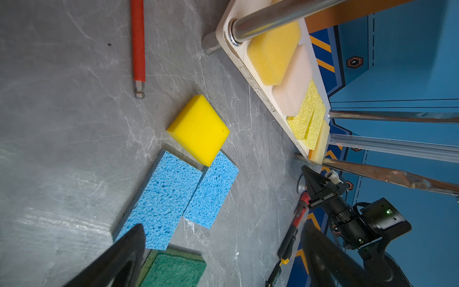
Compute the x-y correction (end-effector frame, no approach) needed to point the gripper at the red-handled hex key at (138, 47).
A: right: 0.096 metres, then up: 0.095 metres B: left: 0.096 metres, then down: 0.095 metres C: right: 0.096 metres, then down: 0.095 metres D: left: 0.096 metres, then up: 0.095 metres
D
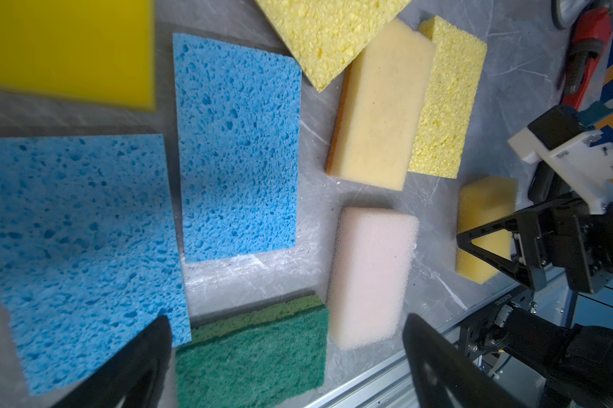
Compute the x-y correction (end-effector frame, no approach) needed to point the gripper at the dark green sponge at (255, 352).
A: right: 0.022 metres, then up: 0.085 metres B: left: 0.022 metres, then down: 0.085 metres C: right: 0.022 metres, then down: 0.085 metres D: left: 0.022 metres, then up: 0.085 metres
B
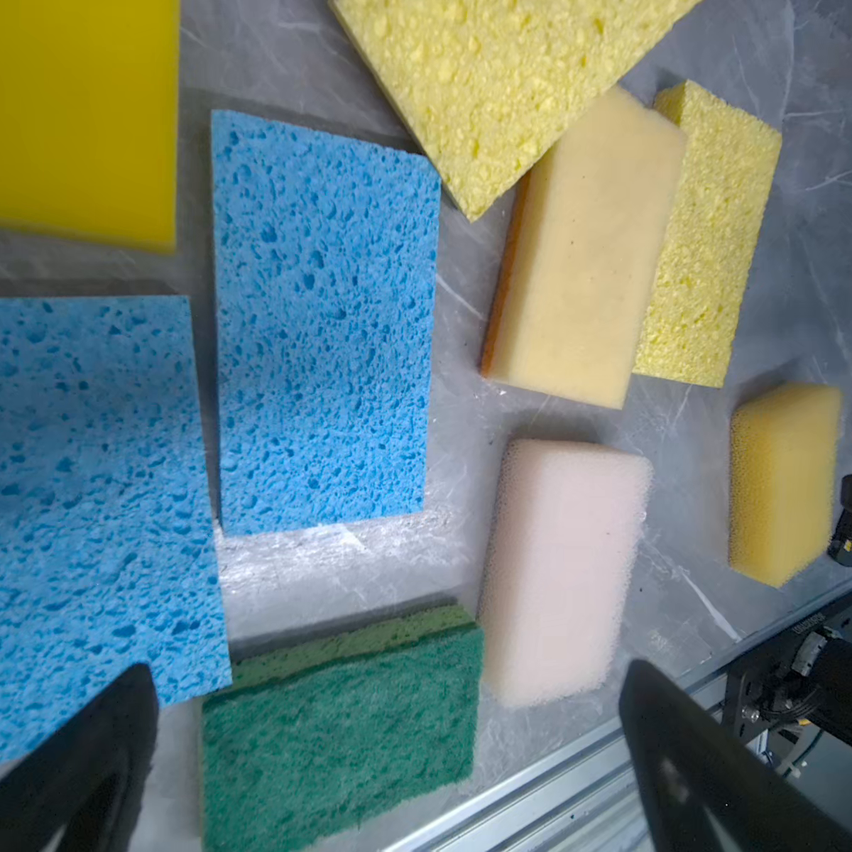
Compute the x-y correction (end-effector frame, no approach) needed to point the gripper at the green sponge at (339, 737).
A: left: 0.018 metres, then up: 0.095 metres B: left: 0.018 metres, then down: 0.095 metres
B
